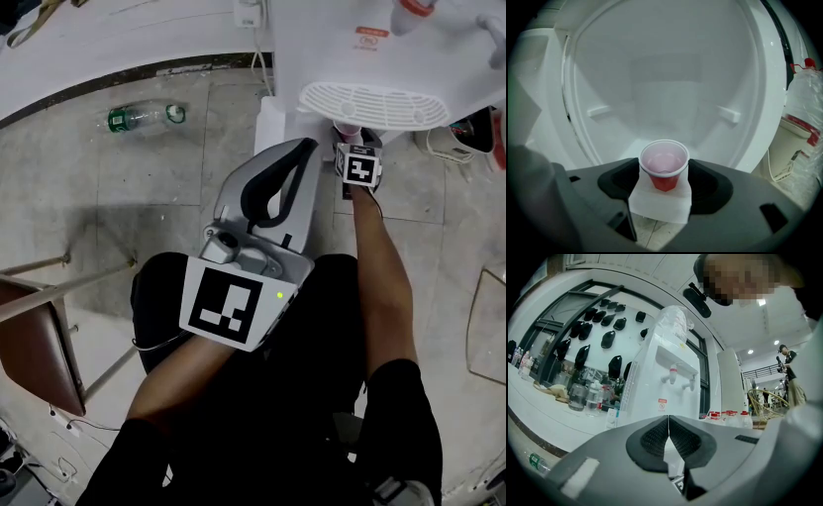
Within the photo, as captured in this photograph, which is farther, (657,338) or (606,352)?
(606,352)

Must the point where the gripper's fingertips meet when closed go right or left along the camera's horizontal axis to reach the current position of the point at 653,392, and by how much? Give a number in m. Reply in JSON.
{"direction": "left", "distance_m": 0.047}

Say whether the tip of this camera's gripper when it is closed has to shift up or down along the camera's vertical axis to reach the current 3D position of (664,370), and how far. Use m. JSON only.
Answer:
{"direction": "up", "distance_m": 0.083}

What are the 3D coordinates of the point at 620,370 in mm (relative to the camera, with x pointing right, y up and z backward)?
(-510, 96, -740)

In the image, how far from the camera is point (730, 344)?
7.378 ft

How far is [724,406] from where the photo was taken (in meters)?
1.17

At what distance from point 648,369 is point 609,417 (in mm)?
406

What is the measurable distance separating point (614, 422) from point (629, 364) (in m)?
0.57

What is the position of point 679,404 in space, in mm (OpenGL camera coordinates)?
(48, -97, -280)

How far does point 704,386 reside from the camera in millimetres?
1505

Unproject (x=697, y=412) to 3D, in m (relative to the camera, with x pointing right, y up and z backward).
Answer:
(0.137, -0.152, -0.304)

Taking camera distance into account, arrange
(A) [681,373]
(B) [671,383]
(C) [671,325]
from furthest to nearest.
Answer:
(C) [671,325]
(A) [681,373]
(B) [671,383]

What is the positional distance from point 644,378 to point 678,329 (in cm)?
37.3

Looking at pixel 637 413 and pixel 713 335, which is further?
pixel 713 335

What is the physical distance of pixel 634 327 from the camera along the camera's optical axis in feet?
2.98

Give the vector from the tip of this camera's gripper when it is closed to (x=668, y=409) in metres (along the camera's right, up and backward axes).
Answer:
(-0.001, -0.052, -0.134)

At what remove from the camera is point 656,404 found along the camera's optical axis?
0.22 m

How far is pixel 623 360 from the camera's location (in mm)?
773

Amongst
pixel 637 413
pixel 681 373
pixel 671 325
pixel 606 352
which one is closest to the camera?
pixel 637 413

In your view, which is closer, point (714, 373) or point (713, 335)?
point (714, 373)

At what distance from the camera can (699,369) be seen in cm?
37.5

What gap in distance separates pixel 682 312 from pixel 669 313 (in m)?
0.18

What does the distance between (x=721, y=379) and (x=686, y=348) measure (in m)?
1.52

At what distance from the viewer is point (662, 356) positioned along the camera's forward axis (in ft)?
0.86

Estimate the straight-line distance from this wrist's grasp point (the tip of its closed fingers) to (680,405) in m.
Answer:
0.19

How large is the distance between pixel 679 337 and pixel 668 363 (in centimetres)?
21.3

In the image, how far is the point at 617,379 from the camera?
725 mm
